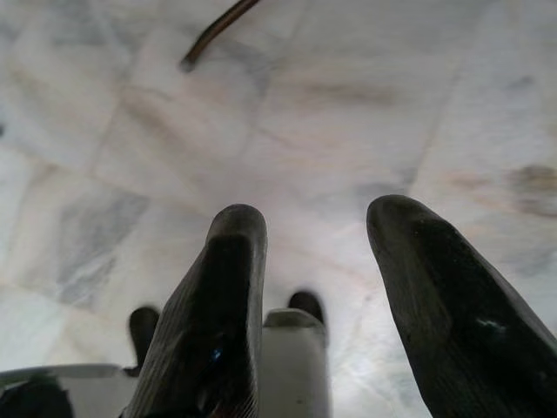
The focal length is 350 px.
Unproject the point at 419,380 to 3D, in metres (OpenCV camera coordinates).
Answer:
(0.032, 0.039, 0.078)

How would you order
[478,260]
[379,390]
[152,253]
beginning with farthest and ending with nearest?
[152,253]
[379,390]
[478,260]

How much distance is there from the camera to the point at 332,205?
2.137ft

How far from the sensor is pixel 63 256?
27.24 inches

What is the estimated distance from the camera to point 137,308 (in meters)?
0.666

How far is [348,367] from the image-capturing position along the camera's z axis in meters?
0.611

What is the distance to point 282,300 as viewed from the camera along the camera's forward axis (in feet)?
2.095

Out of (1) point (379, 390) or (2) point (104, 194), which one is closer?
(1) point (379, 390)

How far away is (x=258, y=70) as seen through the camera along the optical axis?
0.709 metres

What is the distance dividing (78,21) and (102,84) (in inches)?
7.53

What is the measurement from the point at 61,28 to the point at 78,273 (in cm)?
61.4

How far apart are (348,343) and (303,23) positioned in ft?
2.099

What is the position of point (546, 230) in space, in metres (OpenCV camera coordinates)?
(0.478, 0.044, 0.622)

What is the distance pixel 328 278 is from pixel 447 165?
0.303 meters

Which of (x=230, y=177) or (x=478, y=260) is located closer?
(x=478, y=260)

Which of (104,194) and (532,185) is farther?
(104,194)

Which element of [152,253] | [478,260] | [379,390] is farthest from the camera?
[152,253]

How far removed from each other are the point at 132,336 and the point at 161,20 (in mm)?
698

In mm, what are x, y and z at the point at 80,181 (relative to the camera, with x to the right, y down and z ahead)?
(-413, -50, 727)

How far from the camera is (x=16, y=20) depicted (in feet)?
2.860

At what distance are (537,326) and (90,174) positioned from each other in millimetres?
801

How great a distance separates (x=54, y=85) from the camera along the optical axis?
2.759 ft

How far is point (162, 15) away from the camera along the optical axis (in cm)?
82.1
